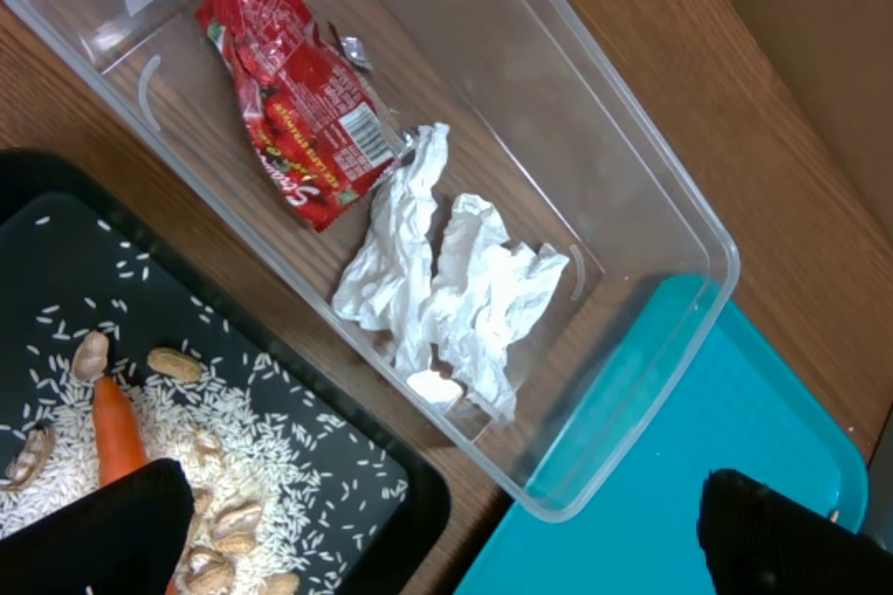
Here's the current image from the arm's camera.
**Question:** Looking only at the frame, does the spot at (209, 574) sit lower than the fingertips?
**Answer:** Yes.

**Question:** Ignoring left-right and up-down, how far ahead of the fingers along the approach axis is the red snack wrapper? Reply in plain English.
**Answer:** 22.7 centimetres from the fingertips.

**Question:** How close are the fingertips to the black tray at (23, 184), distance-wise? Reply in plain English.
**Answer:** The fingertips are 26.4 centimetres from the black tray.

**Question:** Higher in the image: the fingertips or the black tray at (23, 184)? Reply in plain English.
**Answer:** In the image, the black tray at (23, 184) appears higher than the fingertips.

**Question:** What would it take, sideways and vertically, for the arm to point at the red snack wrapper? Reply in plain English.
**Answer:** 7.3 centimetres left and 4.2 centimetres up in the end effector's frame.

